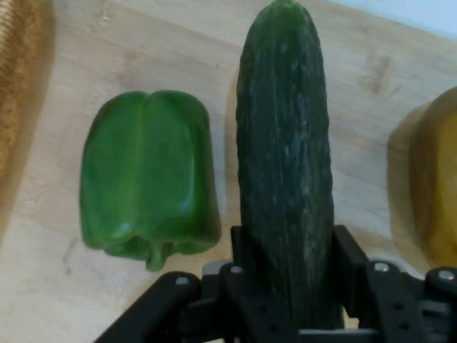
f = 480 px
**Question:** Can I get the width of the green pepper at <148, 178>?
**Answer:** Roughly 6.3 cm

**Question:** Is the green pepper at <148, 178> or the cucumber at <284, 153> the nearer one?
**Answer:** The cucumber

